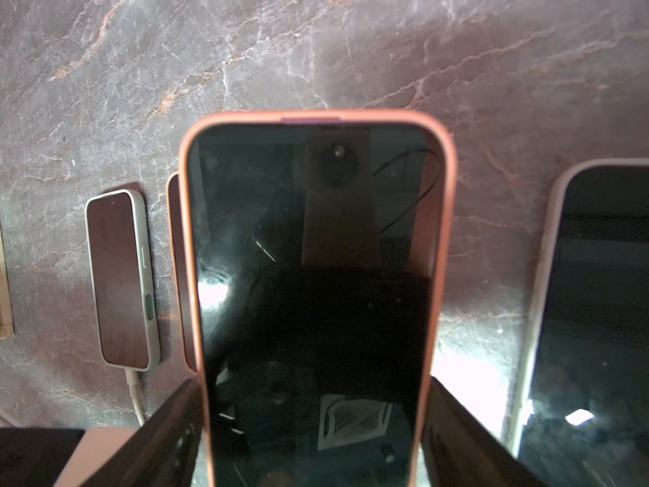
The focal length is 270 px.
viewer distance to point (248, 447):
3.9 in
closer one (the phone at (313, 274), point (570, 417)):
the phone at (313, 274)
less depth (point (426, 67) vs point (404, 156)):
point (404, 156)
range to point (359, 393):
3.6 in
